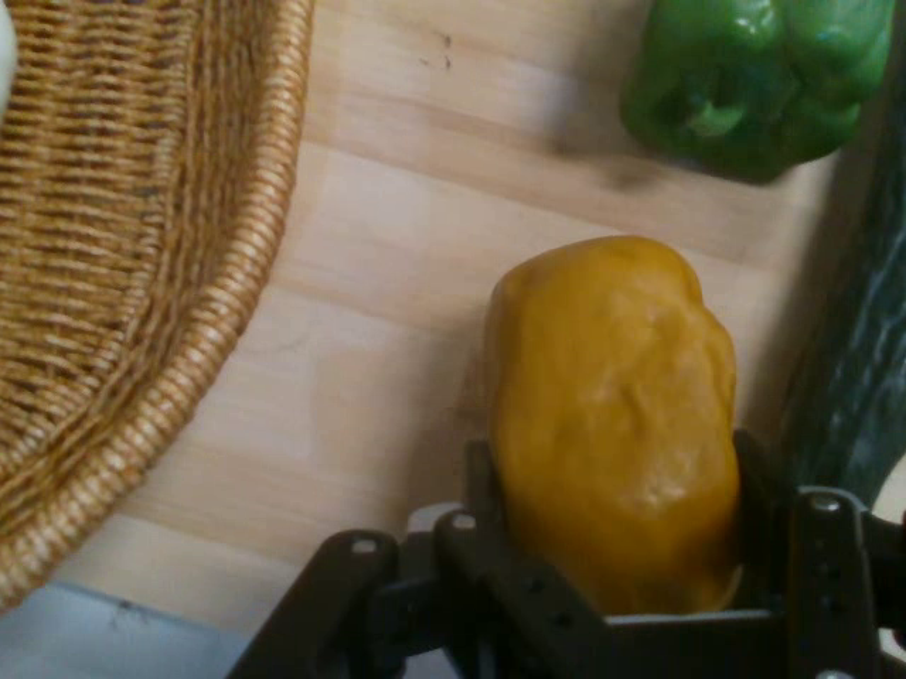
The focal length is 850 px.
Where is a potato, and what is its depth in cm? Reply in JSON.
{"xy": [616, 423], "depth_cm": 15.6}
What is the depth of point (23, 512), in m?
0.214
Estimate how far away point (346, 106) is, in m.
0.266
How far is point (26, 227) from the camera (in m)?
0.244
